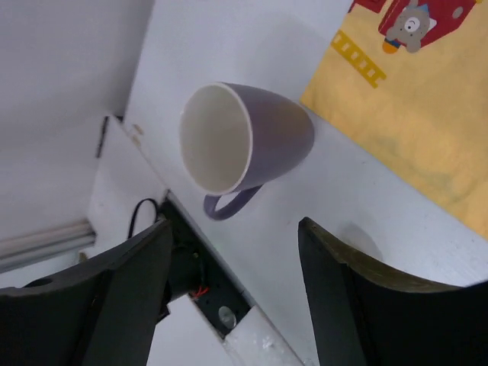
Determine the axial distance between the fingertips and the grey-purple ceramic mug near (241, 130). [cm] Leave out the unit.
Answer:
12.4
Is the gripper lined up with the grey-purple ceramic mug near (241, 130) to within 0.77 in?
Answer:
No
